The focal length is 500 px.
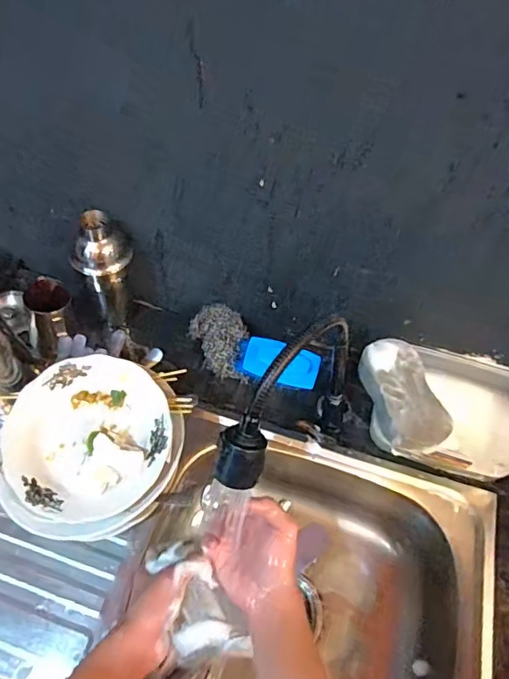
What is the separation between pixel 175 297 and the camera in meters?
0.768

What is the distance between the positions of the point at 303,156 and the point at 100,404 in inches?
14.22

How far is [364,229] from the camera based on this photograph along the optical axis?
581 mm

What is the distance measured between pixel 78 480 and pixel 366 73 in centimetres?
50.3

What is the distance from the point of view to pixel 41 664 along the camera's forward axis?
1.717ft

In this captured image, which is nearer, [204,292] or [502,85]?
[502,85]

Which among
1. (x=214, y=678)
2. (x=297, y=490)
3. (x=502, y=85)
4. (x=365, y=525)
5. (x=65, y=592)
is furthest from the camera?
(x=297, y=490)

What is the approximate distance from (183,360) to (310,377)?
196mm

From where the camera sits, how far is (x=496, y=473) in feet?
2.182

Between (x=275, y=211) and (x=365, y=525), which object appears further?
(x=365, y=525)

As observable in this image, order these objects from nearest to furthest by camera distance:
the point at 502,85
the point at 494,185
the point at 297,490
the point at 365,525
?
the point at 502,85
the point at 494,185
the point at 365,525
the point at 297,490

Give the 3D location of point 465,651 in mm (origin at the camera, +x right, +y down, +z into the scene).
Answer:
(234, 347, 575)

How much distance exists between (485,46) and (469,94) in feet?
0.117

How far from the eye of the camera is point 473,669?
1.850 feet

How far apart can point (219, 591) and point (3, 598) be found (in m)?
0.257

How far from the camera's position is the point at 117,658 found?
1.437ft

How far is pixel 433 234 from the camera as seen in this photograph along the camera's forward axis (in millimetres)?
573

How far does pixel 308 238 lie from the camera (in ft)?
2.016

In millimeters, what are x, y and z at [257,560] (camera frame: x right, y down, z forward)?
(2, 226, 516)

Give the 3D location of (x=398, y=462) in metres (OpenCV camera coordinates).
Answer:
(0.192, 0.165, 0.690)

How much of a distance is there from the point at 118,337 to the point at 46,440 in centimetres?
20.5

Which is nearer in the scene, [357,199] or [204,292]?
[357,199]

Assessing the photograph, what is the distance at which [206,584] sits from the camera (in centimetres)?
51.6
